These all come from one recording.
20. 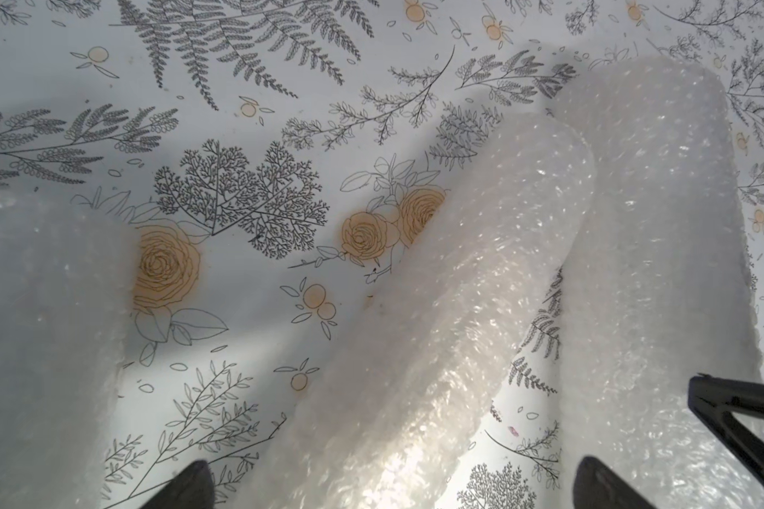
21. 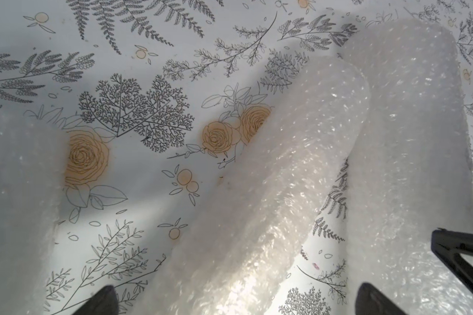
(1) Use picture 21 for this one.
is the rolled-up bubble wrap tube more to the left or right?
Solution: right
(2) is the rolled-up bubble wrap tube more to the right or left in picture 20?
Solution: right
